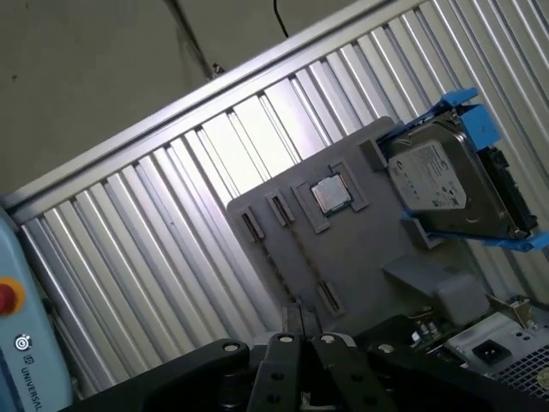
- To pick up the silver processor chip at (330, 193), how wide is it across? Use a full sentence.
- To fit around the silver processor chip at (330, 193), the fingers should spread 3.3cm.
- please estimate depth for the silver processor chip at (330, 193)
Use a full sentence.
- The estimated depth of the silver processor chip at (330, 193) from the camera is 35.7cm.
